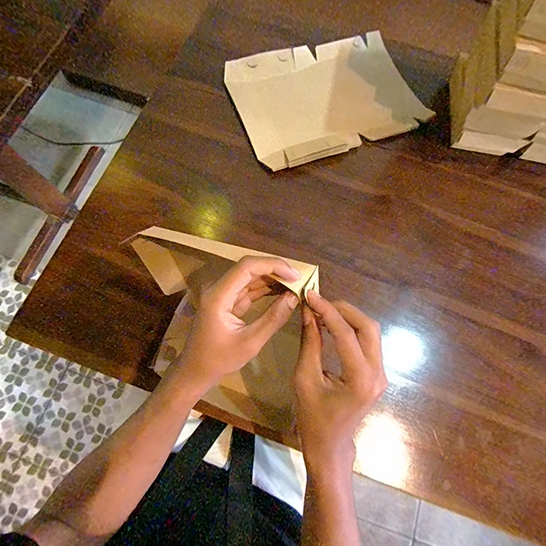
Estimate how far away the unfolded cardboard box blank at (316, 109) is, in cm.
58.9
